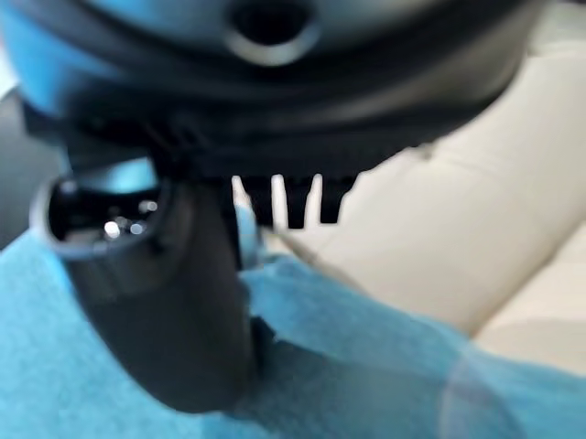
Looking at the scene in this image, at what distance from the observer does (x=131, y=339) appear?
65mm

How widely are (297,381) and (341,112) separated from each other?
0.342 ft

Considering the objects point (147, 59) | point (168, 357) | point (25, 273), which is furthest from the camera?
point (25, 273)

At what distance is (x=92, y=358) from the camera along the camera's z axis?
0.453 feet

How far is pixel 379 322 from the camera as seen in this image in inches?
5.03

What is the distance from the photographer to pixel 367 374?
0.379 ft

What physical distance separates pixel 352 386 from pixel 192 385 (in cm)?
6.6

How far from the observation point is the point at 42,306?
16.6 cm

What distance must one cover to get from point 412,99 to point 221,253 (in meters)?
0.05

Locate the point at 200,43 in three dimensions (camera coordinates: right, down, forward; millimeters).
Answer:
(-14, -28, 42)

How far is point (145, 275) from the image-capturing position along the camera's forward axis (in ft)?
0.18

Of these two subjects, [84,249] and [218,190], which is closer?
[84,249]

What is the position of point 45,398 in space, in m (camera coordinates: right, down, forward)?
(-0.121, 0.083, 0.133)

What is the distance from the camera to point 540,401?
105 millimetres

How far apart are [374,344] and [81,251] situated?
0.374ft

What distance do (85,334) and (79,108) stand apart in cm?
14.6

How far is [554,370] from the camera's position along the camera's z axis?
11.4 centimetres

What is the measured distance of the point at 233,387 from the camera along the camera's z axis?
8.6 cm

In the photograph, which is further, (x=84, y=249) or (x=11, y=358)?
(x=11, y=358)

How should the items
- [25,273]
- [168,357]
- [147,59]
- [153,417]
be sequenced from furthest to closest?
1. [25,273]
2. [153,417]
3. [168,357]
4. [147,59]

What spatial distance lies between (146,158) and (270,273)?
0.310 feet

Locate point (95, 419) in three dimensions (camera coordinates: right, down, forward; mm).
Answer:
(-88, 86, 123)

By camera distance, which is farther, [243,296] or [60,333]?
[60,333]
